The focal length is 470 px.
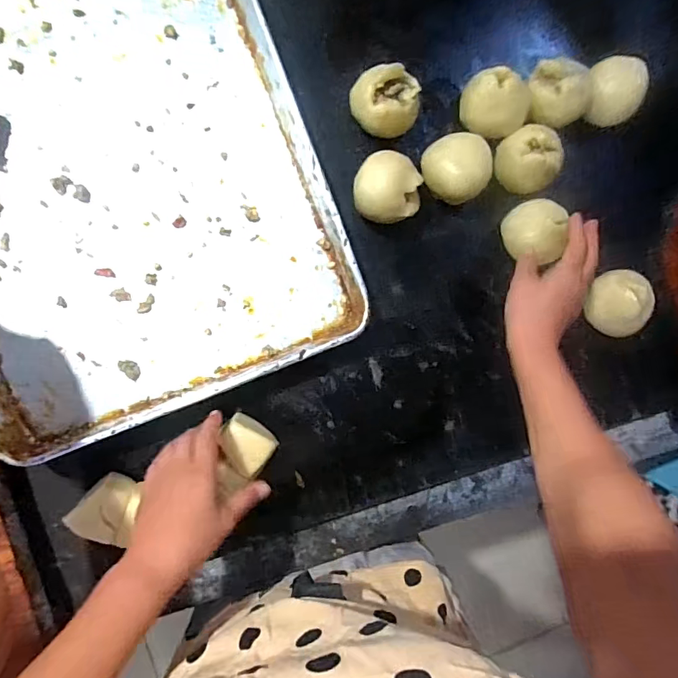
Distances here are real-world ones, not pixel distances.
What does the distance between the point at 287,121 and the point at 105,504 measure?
1.466 feet

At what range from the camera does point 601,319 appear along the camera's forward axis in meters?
0.56

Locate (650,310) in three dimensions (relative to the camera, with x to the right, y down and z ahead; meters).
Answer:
(0.356, -0.032, 0.533)

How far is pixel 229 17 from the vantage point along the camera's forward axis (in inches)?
20.89

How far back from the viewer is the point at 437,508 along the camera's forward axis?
57.6 centimetres

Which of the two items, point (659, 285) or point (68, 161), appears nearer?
point (68, 161)

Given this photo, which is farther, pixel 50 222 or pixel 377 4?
pixel 377 4

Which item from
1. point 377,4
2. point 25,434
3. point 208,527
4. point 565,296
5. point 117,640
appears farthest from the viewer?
point 377,4

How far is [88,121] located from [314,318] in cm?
33.1

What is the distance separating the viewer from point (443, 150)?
518 millimetres

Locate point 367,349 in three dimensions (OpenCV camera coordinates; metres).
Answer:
(0.034, 0.013, 0.552)

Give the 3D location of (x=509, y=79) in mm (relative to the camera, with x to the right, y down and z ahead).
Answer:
(186, -283, 510)

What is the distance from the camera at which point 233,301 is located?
52.7 centimetres

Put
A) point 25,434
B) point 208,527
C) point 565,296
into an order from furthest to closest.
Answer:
point 25,434
point 565,296
point 208,527

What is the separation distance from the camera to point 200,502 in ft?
1.31

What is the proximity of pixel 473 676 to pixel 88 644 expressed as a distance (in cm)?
24.2

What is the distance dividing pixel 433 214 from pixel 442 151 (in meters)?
0.07

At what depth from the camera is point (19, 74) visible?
0.50m

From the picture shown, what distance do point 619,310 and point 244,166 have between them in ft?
1.51

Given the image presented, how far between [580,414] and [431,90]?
42.3cm

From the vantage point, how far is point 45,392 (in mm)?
498

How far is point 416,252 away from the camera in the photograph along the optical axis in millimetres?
560
